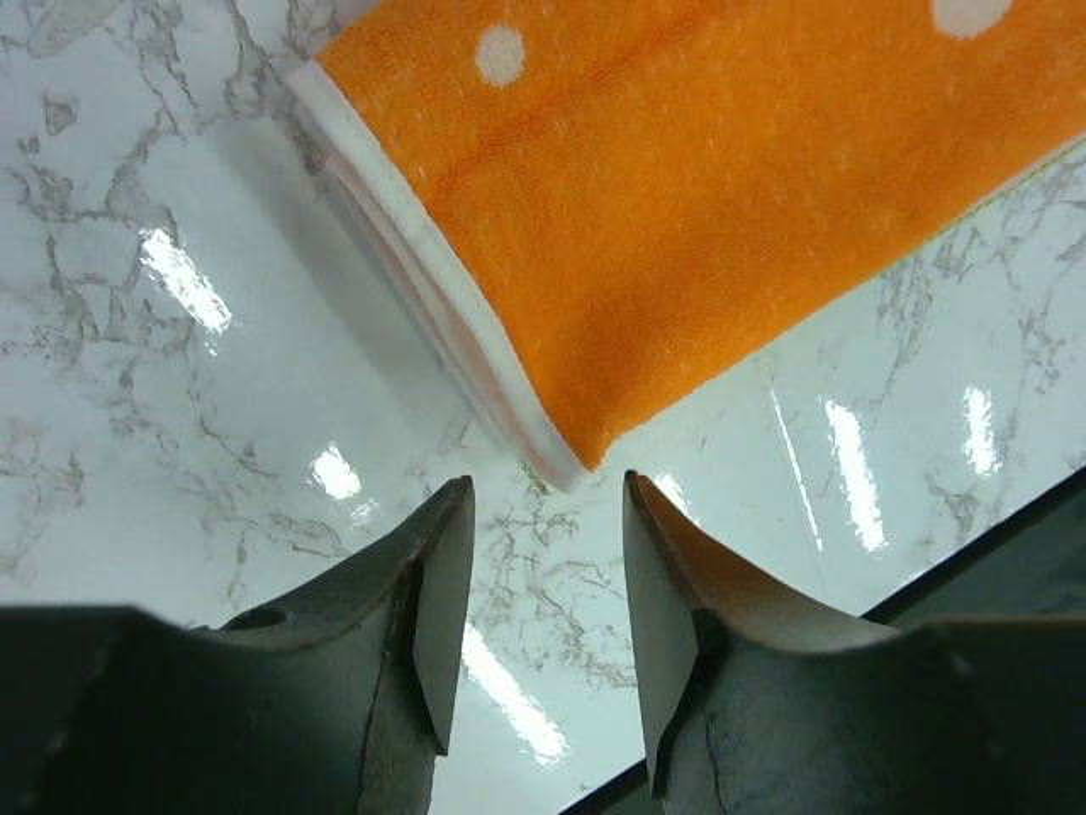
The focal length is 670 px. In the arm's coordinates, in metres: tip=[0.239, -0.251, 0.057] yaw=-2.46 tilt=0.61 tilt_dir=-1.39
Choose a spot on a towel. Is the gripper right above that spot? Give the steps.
Towel: pixel (608, 194)
Where the gripper would land: (511, 446)
Gap right in the image ≈ 0.025 m
Gap up in the image ≈ 0.062 m
Image right, in the arm's axes = (cos(yaw), sin(yaw)) = (cos(-2.46), sin(-2.46)) = (-0.777, -0.630)
Image up, in the arm's axes = (-sin(yaw), cos(yaw)) = (0.630, -0.777)
Move = gap right × image right + gap up × image up = 0.025 × (-0.777, -0.630) + 0.062 × (0.630, -0.777) = (0.020, -0.064) m
Target = tip + move = (0.239, -0.251) + (0.020, -0.064) = (0.259, -0.315) m
Distance to move = √(0.020² + (-0.064)²) = 0.067 m
Lined up (within 0.02 m)? 0.067 ≥ 0.02, so no
